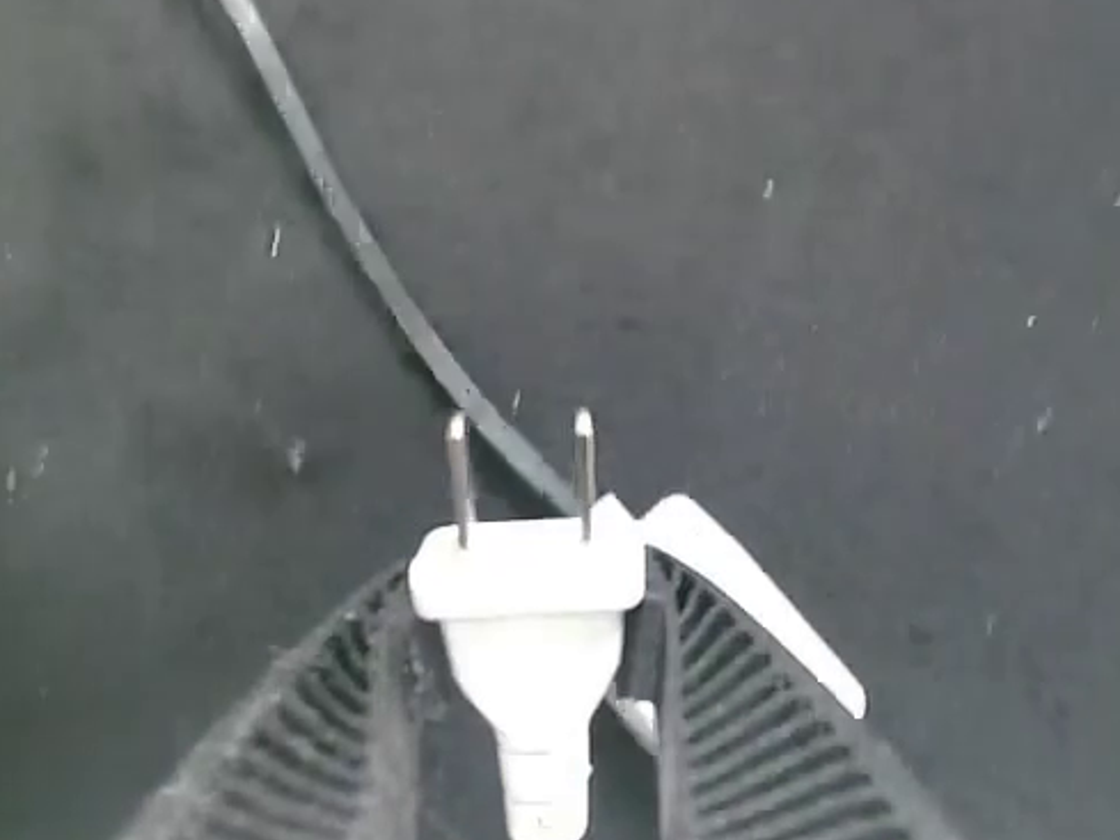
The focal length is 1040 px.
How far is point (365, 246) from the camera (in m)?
0.192
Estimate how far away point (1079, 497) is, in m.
0.221
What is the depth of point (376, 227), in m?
0.193
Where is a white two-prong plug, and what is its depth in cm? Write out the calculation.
Location: (532, 598)
Endpoints: (413, 595), (622, 646)
Size in pixels = sqrt((622 - 413)**2 + (646 - 595)**2) = 215 px
Physical size ~ 2.4 cm
Distance from the camera = focal length * physical size / size in pixels = 1040 * 2.4 / 215 = 11.6 cm
